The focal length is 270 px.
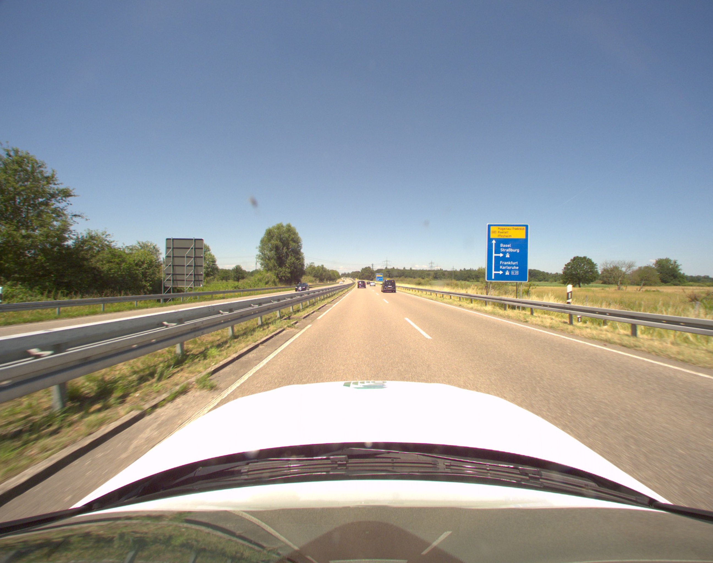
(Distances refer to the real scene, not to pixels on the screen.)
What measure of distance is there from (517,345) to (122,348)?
24.2 ft

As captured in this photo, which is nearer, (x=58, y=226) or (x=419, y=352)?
(x=419, y=352)

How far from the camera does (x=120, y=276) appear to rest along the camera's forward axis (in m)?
18.2

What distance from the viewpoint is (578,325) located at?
8.16 metres

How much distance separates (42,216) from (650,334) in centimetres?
2731

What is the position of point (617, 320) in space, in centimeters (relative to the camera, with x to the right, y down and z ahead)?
(670, 104, 700)

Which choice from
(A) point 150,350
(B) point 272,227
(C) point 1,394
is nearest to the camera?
(C) point 1,394

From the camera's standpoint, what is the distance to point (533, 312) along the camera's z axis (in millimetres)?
11299

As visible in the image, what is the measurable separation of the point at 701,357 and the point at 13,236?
2559 centimetres

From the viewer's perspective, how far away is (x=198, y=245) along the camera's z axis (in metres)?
22.9

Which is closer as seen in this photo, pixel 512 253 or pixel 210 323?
pixel 210 323

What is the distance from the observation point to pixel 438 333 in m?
7.66

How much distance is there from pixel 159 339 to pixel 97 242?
1968 cm

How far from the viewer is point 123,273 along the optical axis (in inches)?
719

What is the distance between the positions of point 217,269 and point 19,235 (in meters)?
46.9

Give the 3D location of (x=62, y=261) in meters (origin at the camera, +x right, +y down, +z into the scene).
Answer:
(-17.99, -1.07, 16.03)

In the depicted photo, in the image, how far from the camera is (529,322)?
956 cm

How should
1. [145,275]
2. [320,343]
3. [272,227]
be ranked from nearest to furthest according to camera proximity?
1. [320,343]
2. [145,275]
3. [272,227]

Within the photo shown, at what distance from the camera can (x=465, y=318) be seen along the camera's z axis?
35.2 feet

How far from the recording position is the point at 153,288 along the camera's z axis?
934 inches

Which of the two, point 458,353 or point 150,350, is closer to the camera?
point 150,350

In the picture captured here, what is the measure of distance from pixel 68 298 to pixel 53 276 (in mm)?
2058

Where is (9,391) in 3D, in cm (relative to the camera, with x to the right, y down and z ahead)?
(-312, 97, 237)
